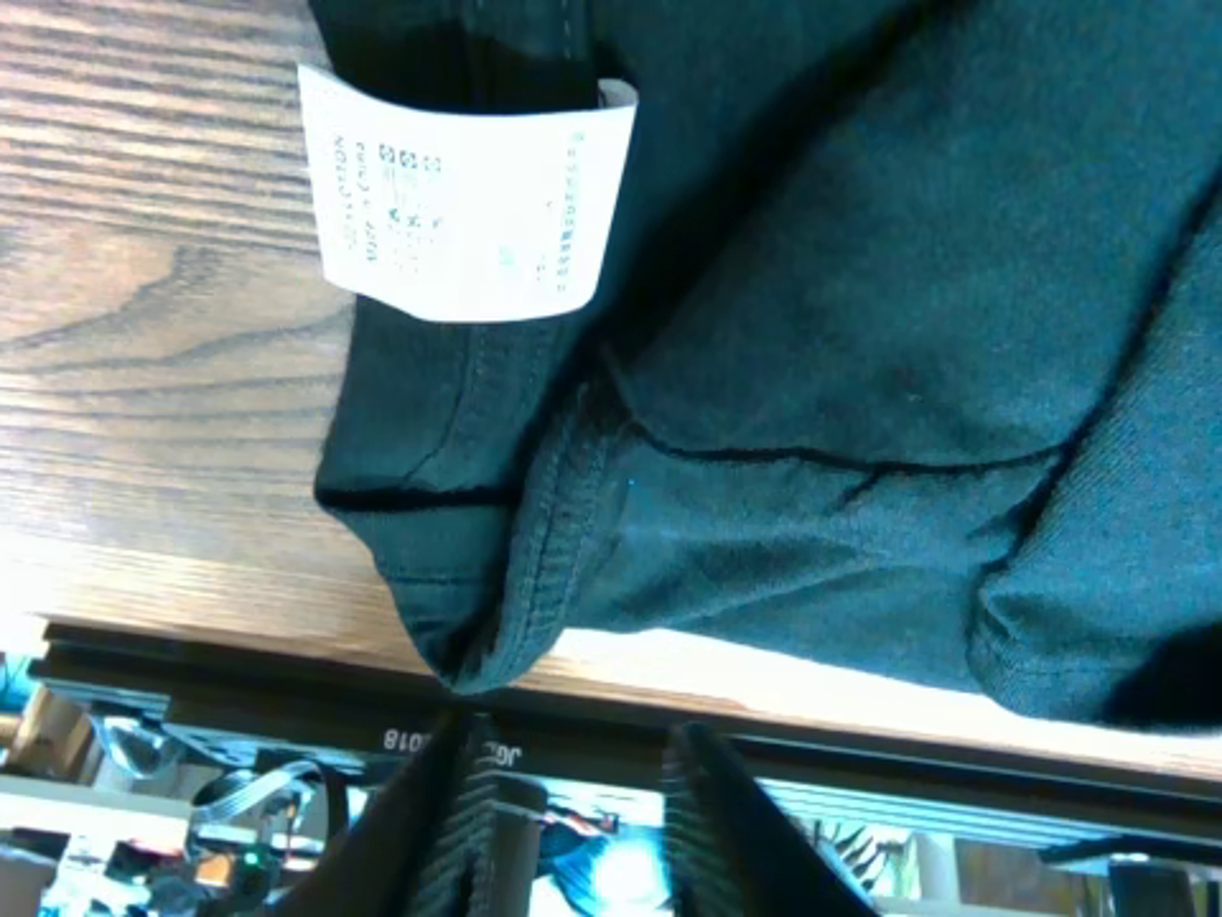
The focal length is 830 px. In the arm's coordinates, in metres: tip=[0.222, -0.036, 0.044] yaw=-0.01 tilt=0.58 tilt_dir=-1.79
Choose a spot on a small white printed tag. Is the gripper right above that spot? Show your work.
Small white printed tag: at (467, 217)
Where the gripper would land: (623, 420)
Error right in the image ≈ -0.018 m
Error up in the image ≈ 0.037 m
Image right, in the arm's axes = (cos(yaw), sin(yaw)) = (cos(-0.01), sin(-0.01)) = (1.000, -0.010)
Image up, in the arm's axes = (-sin(yaw), cos(yaw)) = (0.010, 1.000)
Move = error right * image right + error up * image up = -0.018 * (1.000, -0.010) + 0.037 * (0.010, 1.000) = (-0.018, 0.037) m
Target = tip + move = (0.222, -0.036) + (-0.018, 0.037) = (0.204, 0.001) m
Length of the move = sqrt((-0.018)^2 + 0.037^2) = 0.041 m
Lined up (within 0.02 m)? 0.041 >= 0.02, so no
